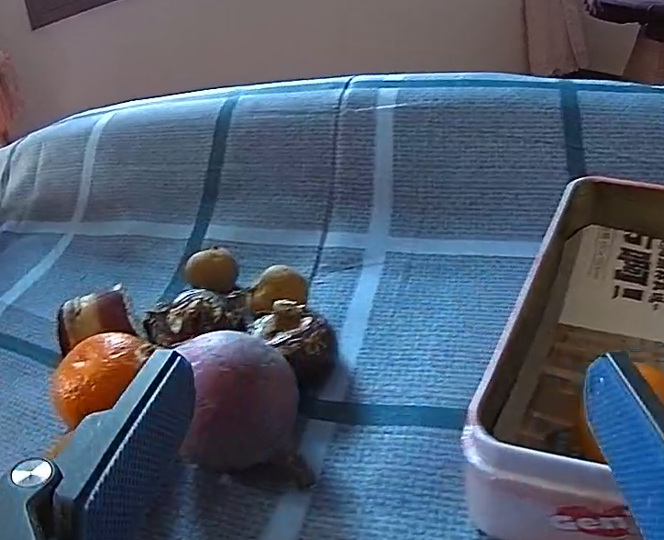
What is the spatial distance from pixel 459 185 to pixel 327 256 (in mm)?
79

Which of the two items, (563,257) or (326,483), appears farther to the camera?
(563,257)

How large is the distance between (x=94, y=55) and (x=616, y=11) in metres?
1.58

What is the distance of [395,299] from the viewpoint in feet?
0.85

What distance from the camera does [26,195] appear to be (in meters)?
0.38

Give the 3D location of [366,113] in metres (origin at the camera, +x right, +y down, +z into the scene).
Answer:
(0.019, -0.089, 0.314)

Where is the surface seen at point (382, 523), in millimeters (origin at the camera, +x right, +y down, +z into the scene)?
(15, 82, 169)

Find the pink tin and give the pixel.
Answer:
[565, 509]

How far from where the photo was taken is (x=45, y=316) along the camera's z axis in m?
0.29

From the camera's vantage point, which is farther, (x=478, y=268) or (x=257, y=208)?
(x=257, y=208)

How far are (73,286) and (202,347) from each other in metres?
0.17

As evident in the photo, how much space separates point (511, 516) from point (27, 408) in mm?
212

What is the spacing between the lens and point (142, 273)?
1.016 ft

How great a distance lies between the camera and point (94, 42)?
102.6 cm

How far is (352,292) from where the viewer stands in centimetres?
26.7

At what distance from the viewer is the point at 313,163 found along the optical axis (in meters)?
0.32

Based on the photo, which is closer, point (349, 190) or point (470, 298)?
point (470, 298)

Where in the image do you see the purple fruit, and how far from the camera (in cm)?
(244, 394), 17.1 cm

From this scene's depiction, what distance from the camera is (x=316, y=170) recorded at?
0.32m
